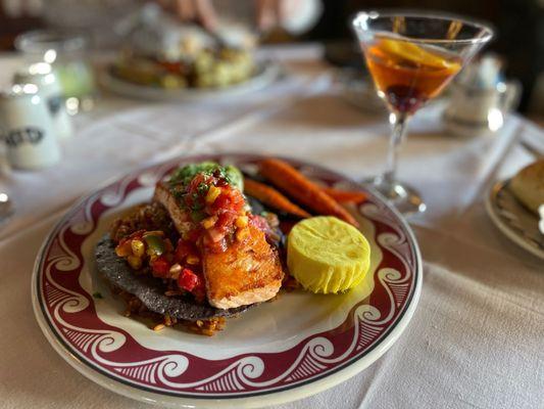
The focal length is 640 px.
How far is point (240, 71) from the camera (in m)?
0.826
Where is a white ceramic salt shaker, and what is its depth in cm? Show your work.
Position in the image: (48, 94)
Edge pixels: (31, 64), (71, 135)
Apparent size = √((71 − 31)² + (135 − 64)²) = 81 px
Real size ≈ 8.4 cm
Distance = focal length × real size ÷ apparent size = 640 × 8.4 ÷ 81 = 66.4 cm
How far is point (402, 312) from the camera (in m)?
0.438
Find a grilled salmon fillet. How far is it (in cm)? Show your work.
Position in the image: (233, 264)
Edge pixels: (154, 194), (272, 298)
Apparent size = √((272 − 154)² + (298 − 194)²) = 157 px
Real size ≈ 11.0 cm
Distance = focal length × real size ÷ apparent size = 640 × 11.0 ÷ 157 = 44.8 cm
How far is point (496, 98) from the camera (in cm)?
69.7
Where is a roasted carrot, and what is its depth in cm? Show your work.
Position in the image: (303, 189)
Edge pixels: (261, 162), (357, 225)
Apparent size = √((357 − 261)² + (225 − 162)²) = 115 px
Real size ≈ 10.2 cm
Distance = focal length × real size ÷ apparent size = 640 × 10.2 ÷ 115 = 56.8 cm
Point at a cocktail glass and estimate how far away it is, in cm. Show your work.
Position in the image: (412, 75)
Edge pixels: (390, 199), (425, 13)
Apparent size = √((425 − 390)² + (199 − 13)²) = 189 px
Real size ≈ 16.6 cm
Distance = focal length × real size ÷ apparent size = 640 × 16.6 ÷ 189 = 56.2 cm
